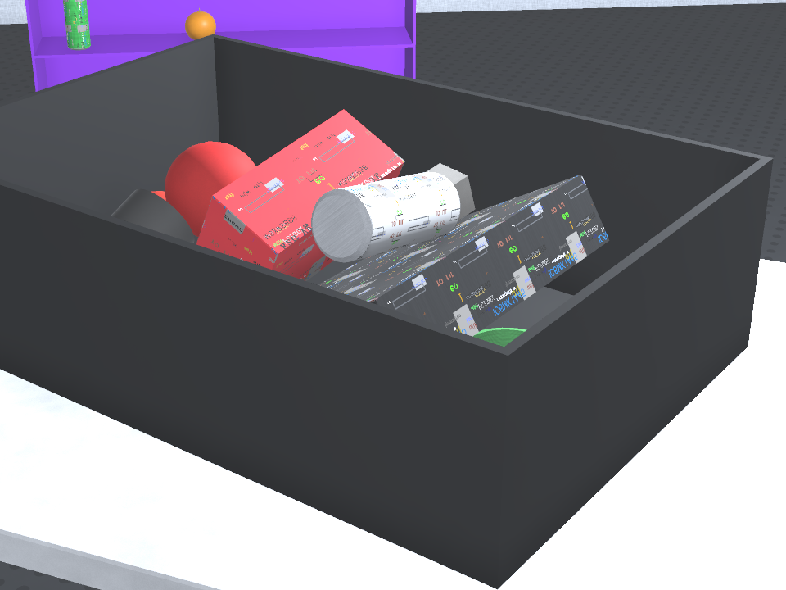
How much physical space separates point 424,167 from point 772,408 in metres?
0.402

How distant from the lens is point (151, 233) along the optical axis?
3.128 ft

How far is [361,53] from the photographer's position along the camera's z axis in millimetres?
3403

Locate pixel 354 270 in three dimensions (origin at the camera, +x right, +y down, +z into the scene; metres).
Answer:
(-0.032, -0.021, 1.137)

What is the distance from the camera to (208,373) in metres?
0.967

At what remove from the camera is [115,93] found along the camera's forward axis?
1302mm

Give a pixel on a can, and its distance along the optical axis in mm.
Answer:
(384, 215), 983 mm

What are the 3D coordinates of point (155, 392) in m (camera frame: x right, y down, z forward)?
(-0.175, 0.072, 1.012)

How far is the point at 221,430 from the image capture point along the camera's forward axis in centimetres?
98.2

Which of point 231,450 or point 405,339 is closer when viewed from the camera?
point 405,339

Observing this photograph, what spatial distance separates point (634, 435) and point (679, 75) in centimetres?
312.5

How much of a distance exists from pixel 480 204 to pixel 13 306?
434 millimetres

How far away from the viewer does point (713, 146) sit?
111.2cm

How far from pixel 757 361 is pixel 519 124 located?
290 mm

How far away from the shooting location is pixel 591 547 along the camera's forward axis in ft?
3.005

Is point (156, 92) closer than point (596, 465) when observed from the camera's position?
No

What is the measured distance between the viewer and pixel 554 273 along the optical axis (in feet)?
3.395

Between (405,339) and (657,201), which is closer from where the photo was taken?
(405,339)
